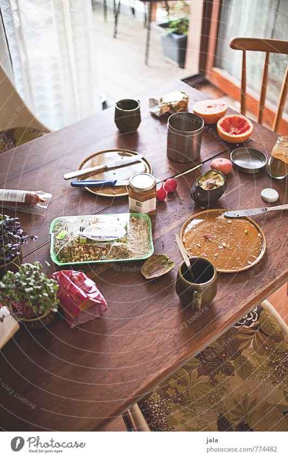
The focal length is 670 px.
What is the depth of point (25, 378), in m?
1.156
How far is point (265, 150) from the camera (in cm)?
154.7
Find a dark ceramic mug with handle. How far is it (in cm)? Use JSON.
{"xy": [199, 282], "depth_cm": 124.3}
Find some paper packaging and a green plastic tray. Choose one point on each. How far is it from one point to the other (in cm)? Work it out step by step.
Paper packaging: pixel (79, 297), depth: about 121.7 cm
Green plastic tray: pixel (104, 260), depth: about 129.8 cm
Difference across the image: about 7.5 cm
Depth difference = 129.8 - 121.7 = 8.1 cm
Straight-line distance = sqrt(difference across the image^2 + depth difference^2) = sqrt(7.5^2 + 8.1^2) = 11.0 cm
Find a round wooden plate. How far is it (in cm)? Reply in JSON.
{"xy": [225, 238], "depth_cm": 134.8}
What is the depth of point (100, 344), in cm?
119.3
